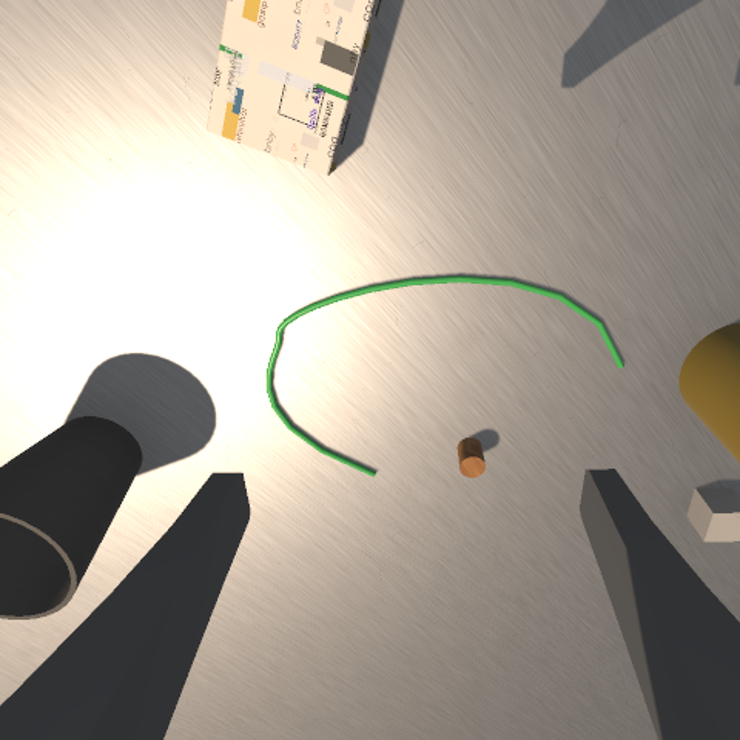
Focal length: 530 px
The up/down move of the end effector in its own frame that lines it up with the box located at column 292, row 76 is 0.090 meters up.
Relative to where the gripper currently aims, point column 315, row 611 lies 0.095 meters to the left and 0.314 meters down.
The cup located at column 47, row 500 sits 0.266 meters from the gripper's fingertips.
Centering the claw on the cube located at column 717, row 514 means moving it 0.213 meters to the right and 0.186 meters down.
